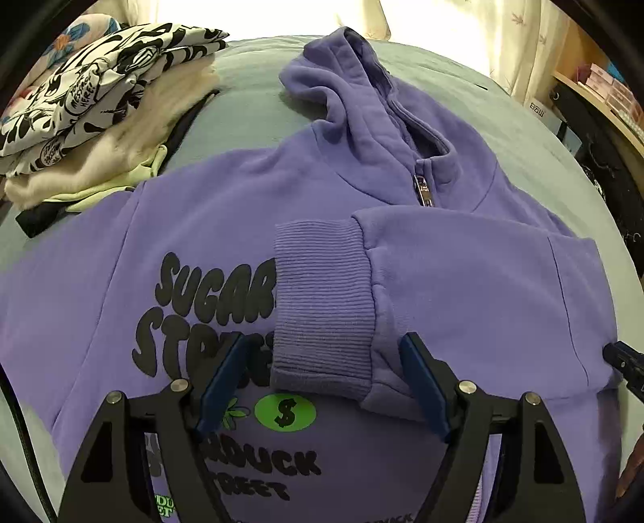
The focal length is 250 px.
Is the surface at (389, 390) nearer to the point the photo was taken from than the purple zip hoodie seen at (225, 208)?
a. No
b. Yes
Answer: b
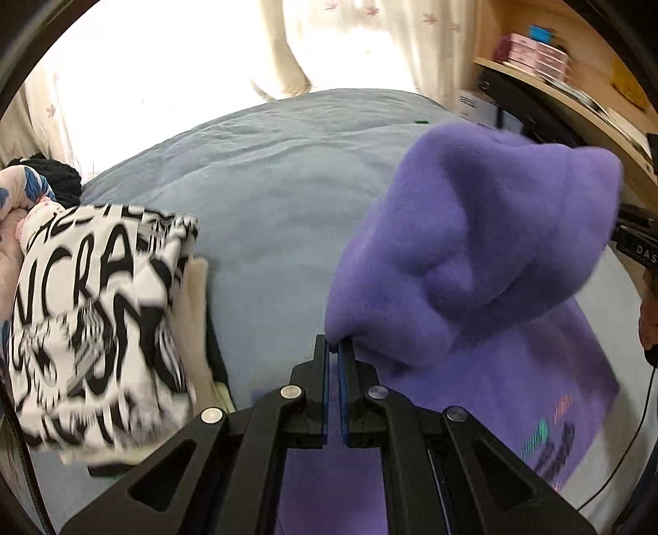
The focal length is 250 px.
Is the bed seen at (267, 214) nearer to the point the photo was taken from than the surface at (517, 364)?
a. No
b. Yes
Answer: a
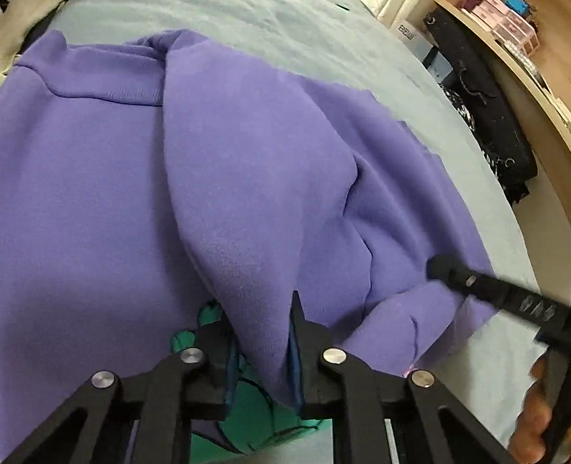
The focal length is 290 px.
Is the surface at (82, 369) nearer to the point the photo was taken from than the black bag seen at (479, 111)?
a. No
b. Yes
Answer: b
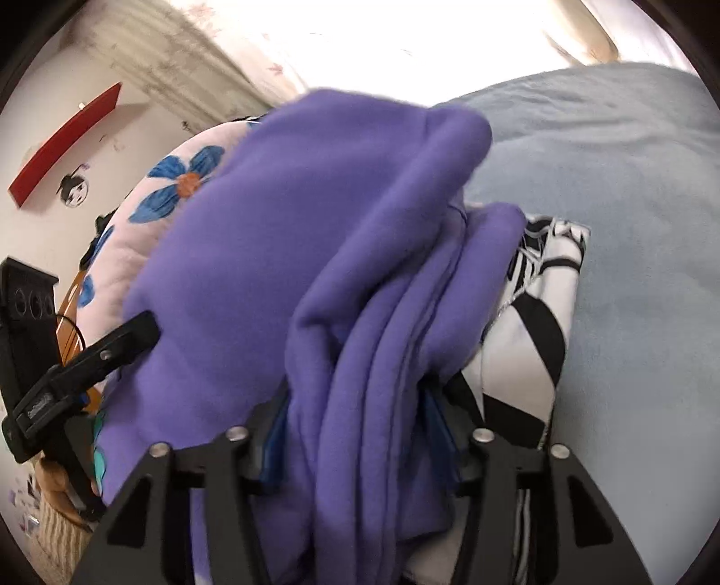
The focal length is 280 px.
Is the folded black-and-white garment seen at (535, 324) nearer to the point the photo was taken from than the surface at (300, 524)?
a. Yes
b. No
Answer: b
